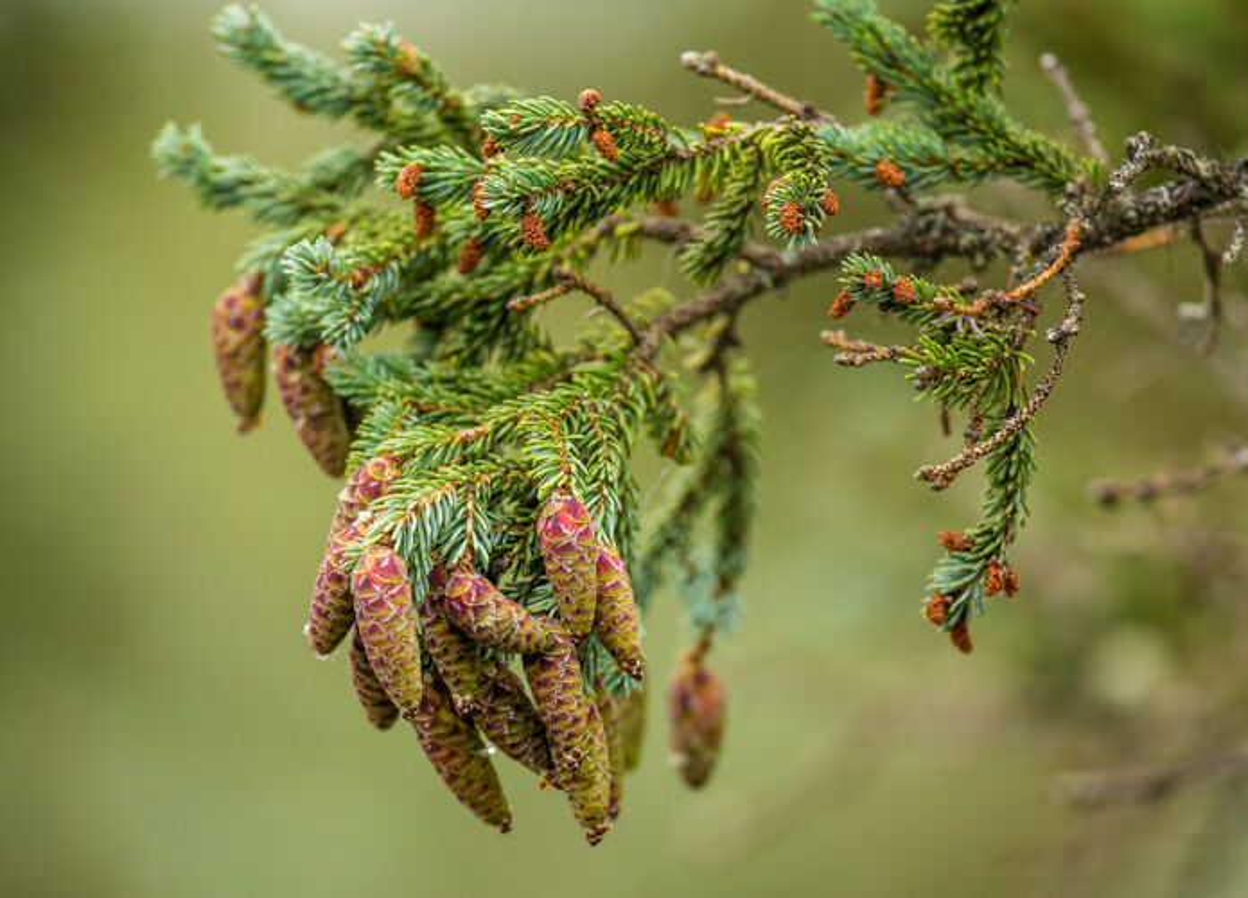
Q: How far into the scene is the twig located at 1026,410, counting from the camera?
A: 14.0 inches
